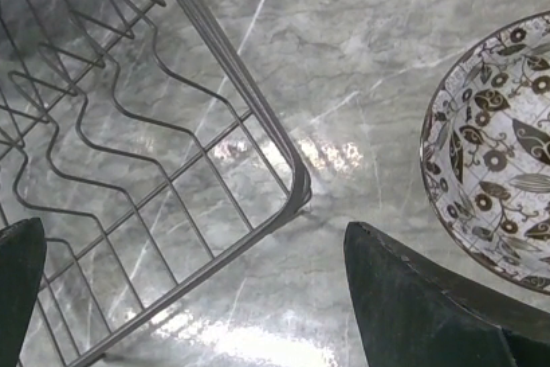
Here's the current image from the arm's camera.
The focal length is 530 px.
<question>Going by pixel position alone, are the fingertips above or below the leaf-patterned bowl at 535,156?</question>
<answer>Below.</answer>
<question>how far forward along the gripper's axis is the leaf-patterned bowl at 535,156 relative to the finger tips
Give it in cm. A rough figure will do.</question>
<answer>Roughly 9 cm.</answer>
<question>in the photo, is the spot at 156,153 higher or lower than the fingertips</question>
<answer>Higher.</answer>
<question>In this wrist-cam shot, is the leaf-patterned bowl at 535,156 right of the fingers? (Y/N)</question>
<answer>Y.</answer>
